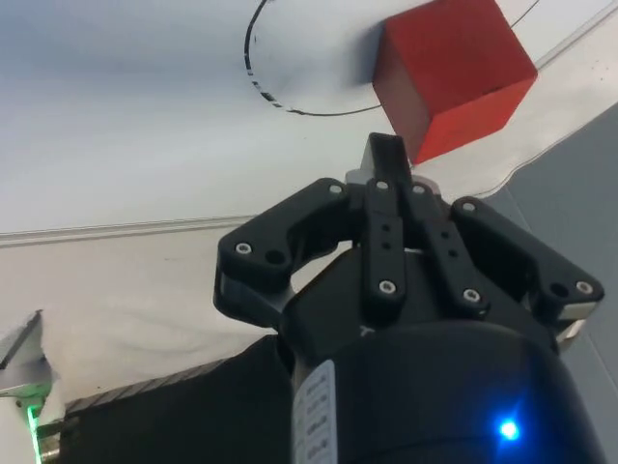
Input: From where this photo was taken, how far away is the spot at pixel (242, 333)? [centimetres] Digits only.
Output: 87.8
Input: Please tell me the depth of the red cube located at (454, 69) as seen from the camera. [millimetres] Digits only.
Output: 241
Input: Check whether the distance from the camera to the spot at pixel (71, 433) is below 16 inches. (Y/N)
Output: N.
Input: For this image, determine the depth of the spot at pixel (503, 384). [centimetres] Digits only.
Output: 10.9
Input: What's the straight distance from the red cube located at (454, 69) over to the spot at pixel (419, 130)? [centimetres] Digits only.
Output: 2.8
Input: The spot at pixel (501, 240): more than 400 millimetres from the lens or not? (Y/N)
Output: N.
